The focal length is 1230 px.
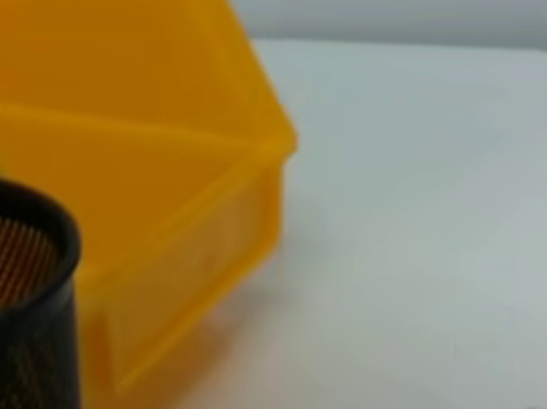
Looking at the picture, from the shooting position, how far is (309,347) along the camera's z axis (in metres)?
0.409

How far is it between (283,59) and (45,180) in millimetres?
304

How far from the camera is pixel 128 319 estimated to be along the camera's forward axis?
0.326 meters

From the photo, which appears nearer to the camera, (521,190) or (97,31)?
(97,31)

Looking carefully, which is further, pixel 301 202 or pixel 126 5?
pixel 301 202

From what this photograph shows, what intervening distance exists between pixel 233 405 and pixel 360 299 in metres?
0.083

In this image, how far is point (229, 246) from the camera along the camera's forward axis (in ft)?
1.258

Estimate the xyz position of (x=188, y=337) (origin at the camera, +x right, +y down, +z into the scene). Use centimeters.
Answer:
(-2.8, 4.5, 41.4)

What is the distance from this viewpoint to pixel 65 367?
230mm

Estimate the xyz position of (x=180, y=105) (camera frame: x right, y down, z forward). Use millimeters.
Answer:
(-31, -34, 415)

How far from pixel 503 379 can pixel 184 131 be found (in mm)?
130

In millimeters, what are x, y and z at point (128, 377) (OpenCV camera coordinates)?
(-39, 47, 329)

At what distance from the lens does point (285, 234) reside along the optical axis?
19.36 inches

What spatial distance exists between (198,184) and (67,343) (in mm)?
194

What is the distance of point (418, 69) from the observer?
2.296 feet

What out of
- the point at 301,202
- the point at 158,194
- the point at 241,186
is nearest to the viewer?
the point at 241,186

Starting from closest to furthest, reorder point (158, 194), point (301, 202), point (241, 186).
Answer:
point (241, 186), point (158, 194), point (301, 202)

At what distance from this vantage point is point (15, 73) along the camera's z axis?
43.8 centimetres

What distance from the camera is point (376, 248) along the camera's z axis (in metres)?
0.480

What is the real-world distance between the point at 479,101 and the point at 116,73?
277mm

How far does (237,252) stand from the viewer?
1.283ft

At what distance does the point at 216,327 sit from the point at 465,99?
273 mm
